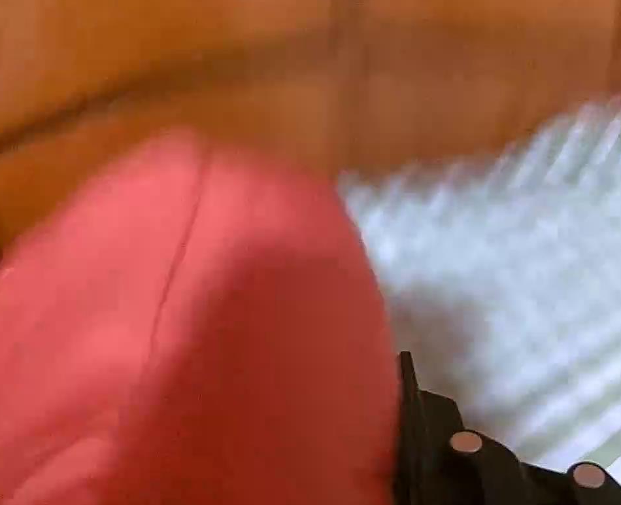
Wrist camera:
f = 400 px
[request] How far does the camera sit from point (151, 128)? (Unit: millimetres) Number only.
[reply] 370
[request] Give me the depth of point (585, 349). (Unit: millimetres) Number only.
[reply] 230
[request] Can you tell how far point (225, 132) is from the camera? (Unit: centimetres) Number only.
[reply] 40.1
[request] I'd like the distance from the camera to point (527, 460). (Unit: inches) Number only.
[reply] 6.9
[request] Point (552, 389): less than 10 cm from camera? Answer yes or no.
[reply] no
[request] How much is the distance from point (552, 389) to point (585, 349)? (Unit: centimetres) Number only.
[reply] 5.1
